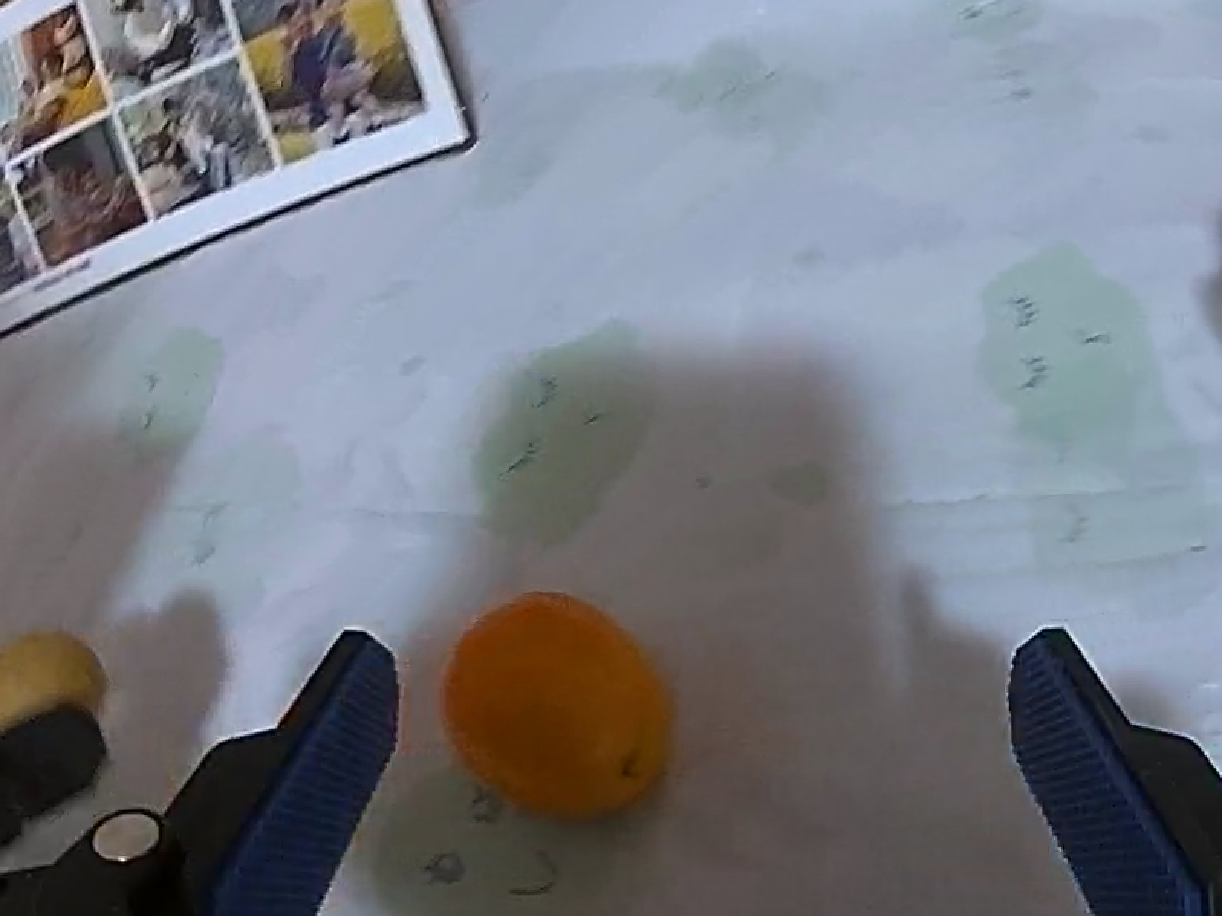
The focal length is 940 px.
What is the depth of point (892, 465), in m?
0.201
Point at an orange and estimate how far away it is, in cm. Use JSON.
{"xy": [555, 724], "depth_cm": 14.3}
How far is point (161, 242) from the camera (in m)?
0.360
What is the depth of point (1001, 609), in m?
0.168
